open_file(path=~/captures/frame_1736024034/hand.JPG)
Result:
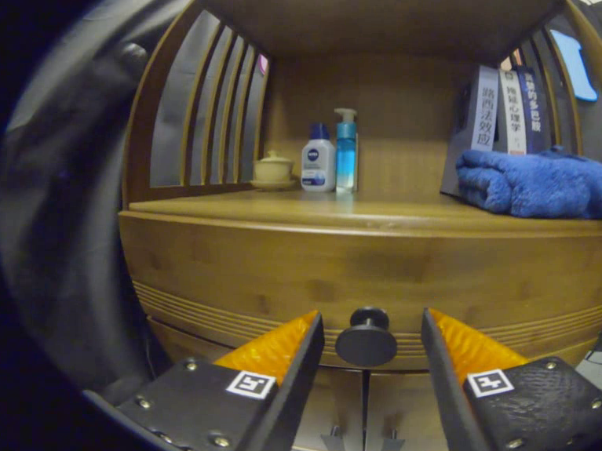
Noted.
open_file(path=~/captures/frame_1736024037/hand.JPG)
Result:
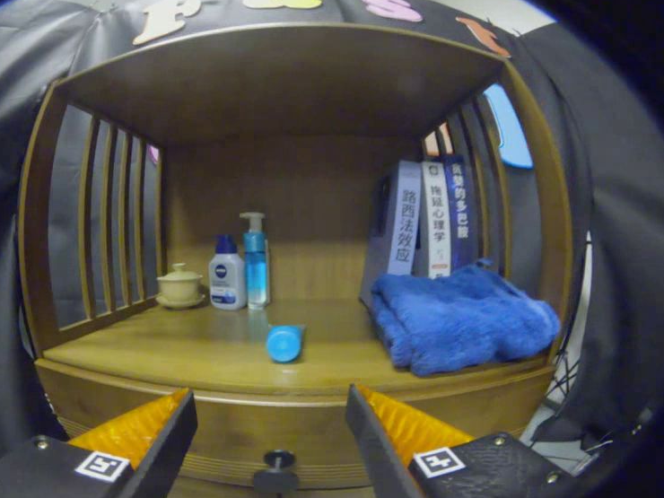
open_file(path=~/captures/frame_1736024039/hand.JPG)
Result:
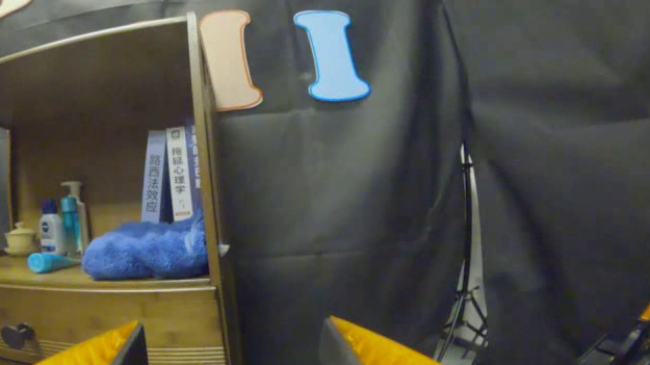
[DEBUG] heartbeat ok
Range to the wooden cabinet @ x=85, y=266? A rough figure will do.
32 cm
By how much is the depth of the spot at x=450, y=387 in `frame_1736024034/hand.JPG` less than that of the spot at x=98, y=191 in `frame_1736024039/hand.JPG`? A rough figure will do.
60 cm
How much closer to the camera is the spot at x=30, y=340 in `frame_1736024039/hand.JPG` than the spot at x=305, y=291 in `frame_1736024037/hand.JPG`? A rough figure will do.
30 cm
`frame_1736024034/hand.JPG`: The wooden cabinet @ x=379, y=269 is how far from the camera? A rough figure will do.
16 cm
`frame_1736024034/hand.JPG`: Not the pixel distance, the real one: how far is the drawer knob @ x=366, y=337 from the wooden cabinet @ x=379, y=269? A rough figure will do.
5 cm
